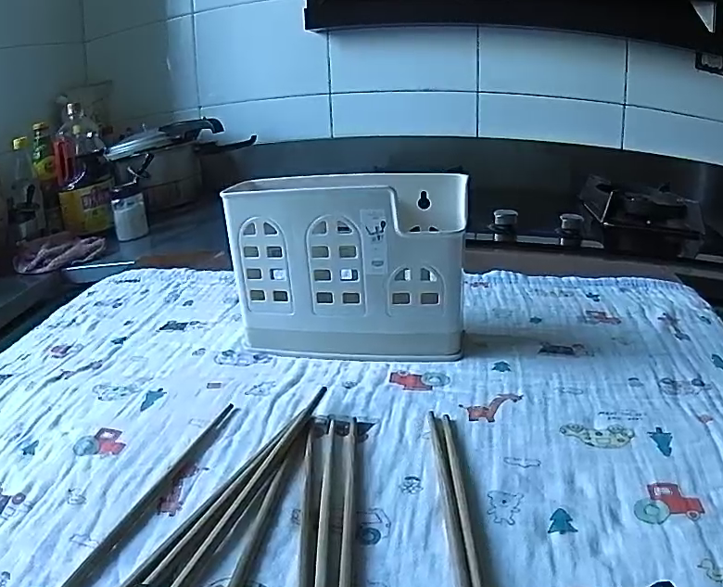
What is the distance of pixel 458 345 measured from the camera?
46.0 cm

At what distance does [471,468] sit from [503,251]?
510mm

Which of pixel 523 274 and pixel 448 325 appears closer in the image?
pixel 448 325

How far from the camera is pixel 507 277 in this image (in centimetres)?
63.8

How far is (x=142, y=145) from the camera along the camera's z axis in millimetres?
1147

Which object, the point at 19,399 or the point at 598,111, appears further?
the point at 598,111

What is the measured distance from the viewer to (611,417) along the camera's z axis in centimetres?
36.1

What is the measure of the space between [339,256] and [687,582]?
329mm

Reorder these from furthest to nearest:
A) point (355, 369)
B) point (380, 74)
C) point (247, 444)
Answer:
point (380, 74)
point (355, 369)
point (247, 444)

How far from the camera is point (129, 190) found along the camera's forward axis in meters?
1.02

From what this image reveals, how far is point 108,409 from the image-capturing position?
16.36 inches

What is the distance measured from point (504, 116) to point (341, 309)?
0.92 meters

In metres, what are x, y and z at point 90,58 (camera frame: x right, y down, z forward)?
(-0.711, -0.664, 1.319)

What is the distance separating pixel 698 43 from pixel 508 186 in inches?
21.93

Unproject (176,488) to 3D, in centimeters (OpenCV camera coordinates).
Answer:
(-11.5, 11.4, 32.1)

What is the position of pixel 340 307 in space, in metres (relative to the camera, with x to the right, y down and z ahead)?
(-0.017, 0.011, 0.459)

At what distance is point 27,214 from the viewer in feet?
3.26

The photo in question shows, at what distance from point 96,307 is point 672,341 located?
0.64 metres

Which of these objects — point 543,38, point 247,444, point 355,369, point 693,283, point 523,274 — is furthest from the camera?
point 543,38

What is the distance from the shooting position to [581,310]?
1.805 feet

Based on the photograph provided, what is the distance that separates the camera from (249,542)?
266 mm

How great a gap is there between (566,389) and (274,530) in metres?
0.24

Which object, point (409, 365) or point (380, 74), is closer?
point (409, 365)
